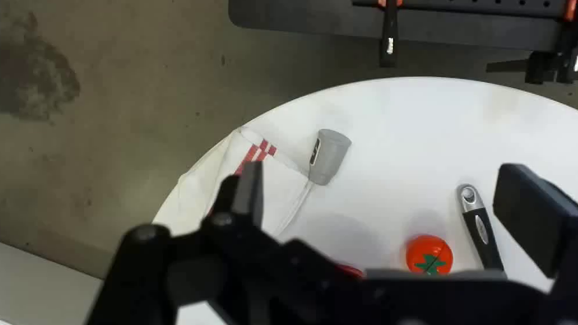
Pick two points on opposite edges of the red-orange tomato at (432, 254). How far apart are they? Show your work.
Actual size ~ 6.1 cm
Opposite edges: (405, 254), (452, 254)
Size in pixels = 452 - 405 = 47 px
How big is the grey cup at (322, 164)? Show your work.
Actual size ~ 7.8 cm
Opposite edges: (314, 183), (337, 132)
Size in pixels = sqrt((337 - 314)**2 + (183 - 132)**2) = 56 px
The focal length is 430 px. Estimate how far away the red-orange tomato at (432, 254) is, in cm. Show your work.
Depth = focal length * actual size / size in pixels = 430 * 6.1 / 47 = 55.8 cm
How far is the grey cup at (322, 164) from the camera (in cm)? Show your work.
Depth = focal length * actual size / size in pixels = 430 * 7.8 / 56 = 59.9 cm
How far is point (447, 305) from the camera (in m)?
0.089
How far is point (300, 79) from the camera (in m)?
1.350
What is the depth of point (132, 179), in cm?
151.2
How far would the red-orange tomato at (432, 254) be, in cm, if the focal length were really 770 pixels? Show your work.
Depth = focal length * actual size / size in pixels = 770 * 6.1 / 47 = 99.9 cm
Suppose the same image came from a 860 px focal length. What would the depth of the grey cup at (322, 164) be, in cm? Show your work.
Depth = focal length * actual size / size in pixels = 860 * 7.8 / 56 = 119.8 cm
